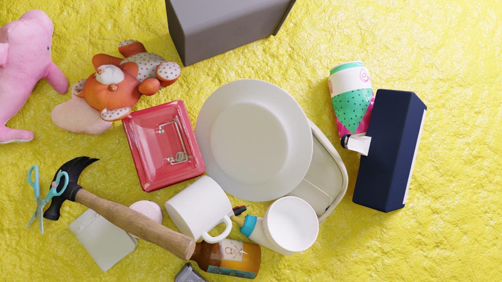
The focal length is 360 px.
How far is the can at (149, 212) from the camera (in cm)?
67.5
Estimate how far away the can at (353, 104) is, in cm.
78.2
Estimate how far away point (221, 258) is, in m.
0.662
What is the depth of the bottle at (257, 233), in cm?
72.7
